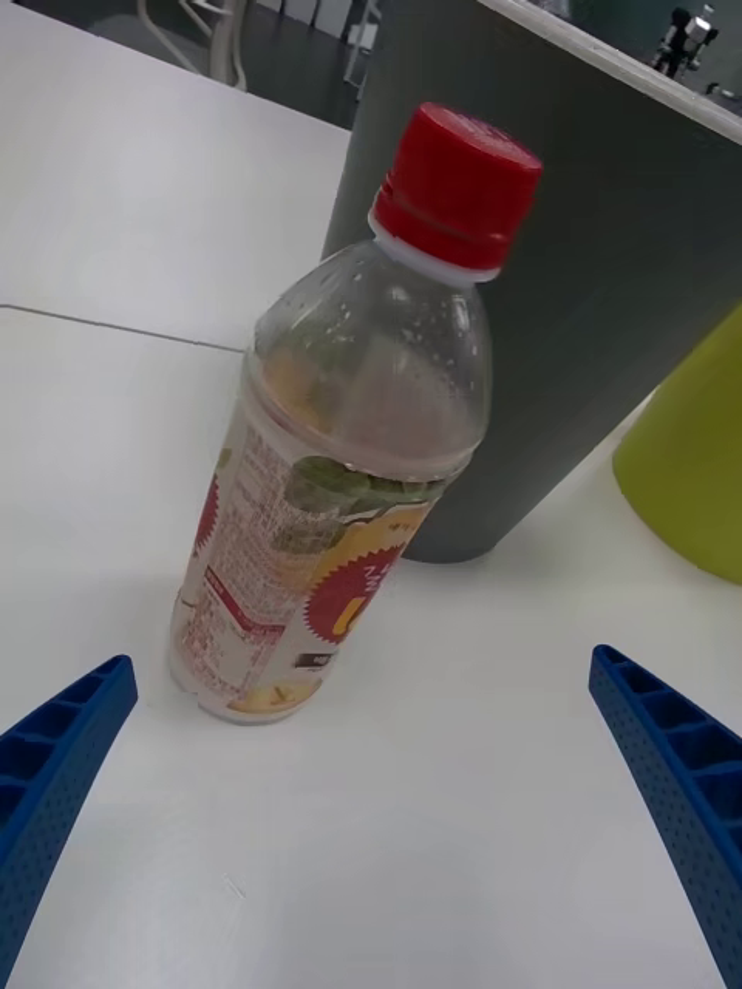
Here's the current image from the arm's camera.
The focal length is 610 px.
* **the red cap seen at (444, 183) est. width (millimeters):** 29
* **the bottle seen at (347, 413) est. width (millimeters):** 61
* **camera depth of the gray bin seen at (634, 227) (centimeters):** 19
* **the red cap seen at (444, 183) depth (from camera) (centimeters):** 12
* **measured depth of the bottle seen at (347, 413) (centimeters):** 14
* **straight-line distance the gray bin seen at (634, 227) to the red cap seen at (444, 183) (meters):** 0.10
